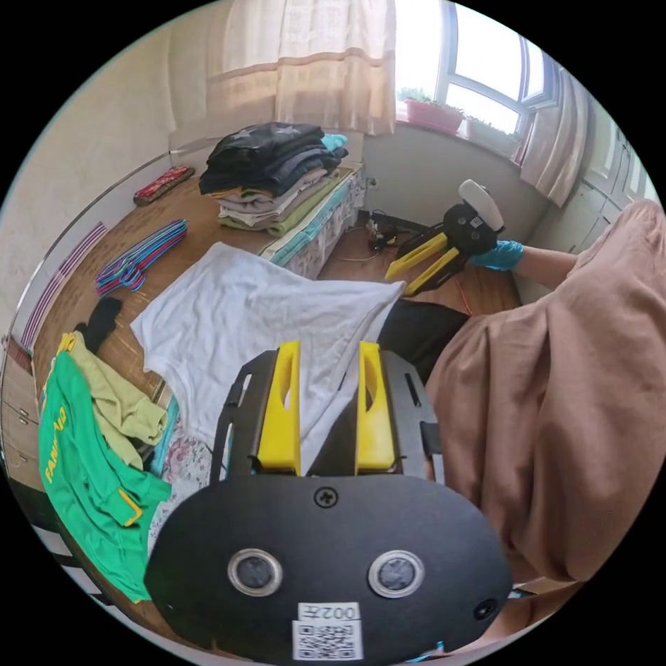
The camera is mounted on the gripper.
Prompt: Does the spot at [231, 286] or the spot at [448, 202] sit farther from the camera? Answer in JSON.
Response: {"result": "spot at [448, 202]"}

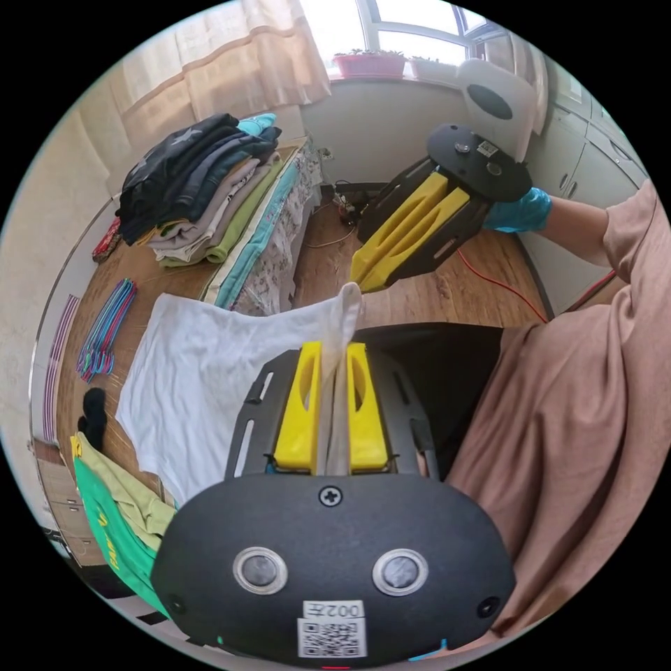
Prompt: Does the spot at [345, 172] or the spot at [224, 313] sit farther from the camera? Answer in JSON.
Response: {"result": "spot at [345, 172]"}

